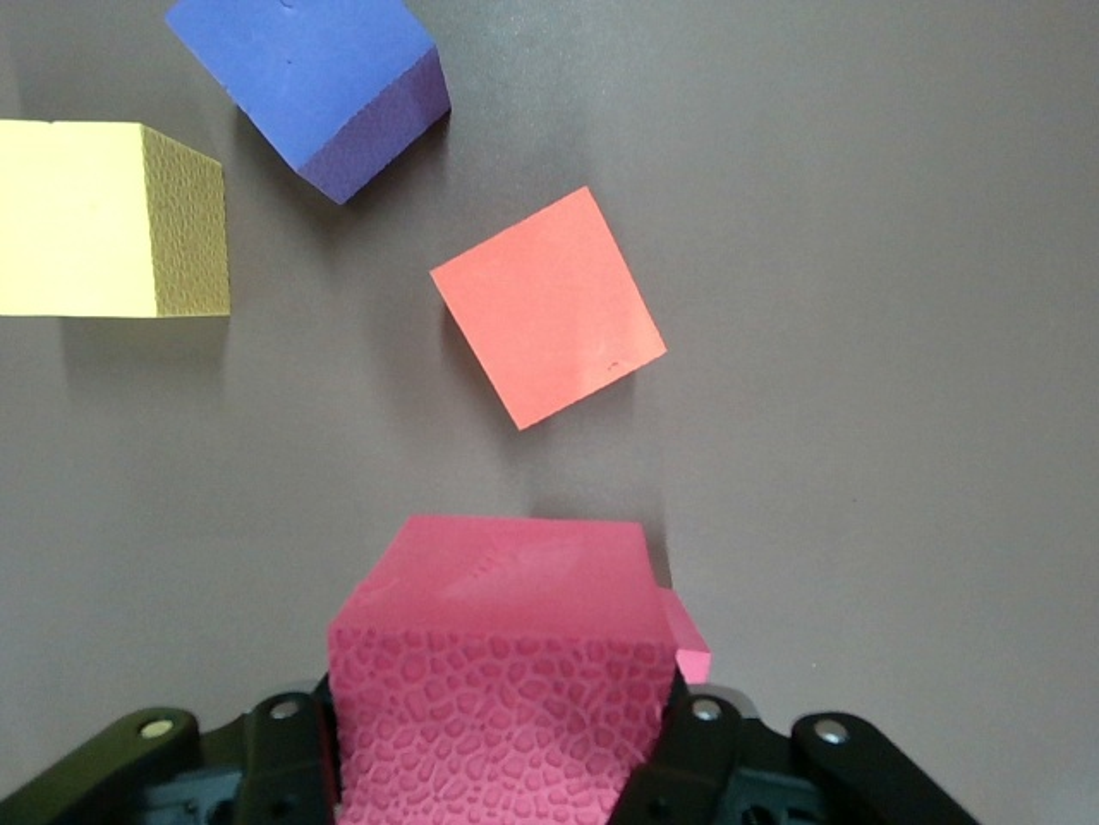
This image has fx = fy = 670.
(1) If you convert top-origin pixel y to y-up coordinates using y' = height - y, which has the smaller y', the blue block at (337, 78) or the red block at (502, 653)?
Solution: the red block
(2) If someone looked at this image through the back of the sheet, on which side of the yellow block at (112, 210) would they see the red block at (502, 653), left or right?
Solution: left
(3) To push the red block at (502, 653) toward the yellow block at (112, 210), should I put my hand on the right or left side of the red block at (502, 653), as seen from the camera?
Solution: right
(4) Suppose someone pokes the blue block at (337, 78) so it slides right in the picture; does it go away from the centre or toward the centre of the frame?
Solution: toward the centre
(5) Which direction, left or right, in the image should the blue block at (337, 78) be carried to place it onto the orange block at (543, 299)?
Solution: right
